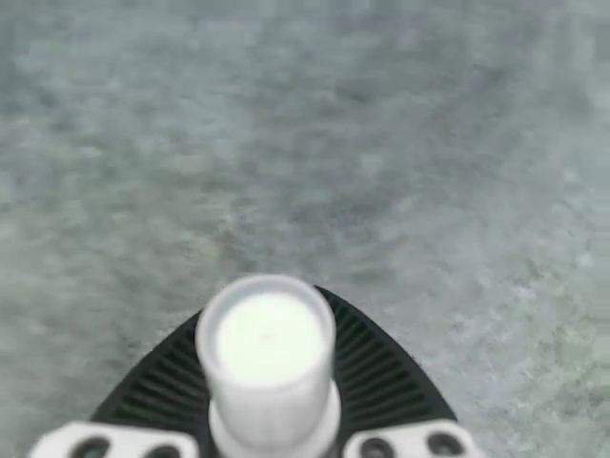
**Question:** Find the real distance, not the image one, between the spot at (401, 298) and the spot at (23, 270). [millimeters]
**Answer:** 134 mm.

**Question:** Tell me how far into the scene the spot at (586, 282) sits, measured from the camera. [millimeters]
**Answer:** 167 mm.

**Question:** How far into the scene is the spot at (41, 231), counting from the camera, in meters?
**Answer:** 0.144 m.

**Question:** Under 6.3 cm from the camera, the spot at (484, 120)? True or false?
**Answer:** False.

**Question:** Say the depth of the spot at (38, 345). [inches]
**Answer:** 6.2 in.

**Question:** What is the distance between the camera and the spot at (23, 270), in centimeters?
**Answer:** 14.8 cm.

